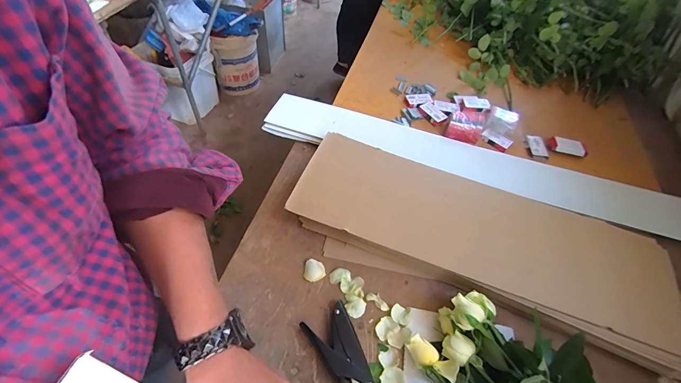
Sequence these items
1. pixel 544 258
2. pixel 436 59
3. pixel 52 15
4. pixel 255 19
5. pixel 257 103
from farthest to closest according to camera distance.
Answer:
pixel 257 103, pixel 255 19, pixel 436 59, pixel 544 258, pixel 52 15

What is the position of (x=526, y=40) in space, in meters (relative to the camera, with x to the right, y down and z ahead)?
(0.578, -0.469, 1.037)

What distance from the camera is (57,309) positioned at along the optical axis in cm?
22.2

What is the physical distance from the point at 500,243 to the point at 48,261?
595 millimetres

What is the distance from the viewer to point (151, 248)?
307mm

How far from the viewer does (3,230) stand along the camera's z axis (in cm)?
16.9

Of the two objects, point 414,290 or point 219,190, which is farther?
point 414,290

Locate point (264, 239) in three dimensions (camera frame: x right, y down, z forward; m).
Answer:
(-0.137, 0.087, 0.601)

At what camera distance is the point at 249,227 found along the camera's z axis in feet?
2.00

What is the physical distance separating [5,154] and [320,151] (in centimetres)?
51.8

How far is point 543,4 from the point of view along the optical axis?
98.1 cm

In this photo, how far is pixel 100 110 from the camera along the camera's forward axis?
256 mm

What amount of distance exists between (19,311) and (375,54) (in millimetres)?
980

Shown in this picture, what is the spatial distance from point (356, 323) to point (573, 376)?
30.3 cm

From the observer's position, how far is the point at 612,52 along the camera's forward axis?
98.0cm

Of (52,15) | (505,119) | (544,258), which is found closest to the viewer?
(52,15)

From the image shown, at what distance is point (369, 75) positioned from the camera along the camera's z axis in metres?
0.94

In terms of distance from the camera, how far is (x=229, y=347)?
0.29m

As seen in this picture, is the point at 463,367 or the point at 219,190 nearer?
the point at 219,190

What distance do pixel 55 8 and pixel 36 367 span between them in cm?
21.0

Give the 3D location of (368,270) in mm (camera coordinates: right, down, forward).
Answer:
(49, 138, 585)

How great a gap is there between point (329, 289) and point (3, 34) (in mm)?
484

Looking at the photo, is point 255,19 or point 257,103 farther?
point 257,103
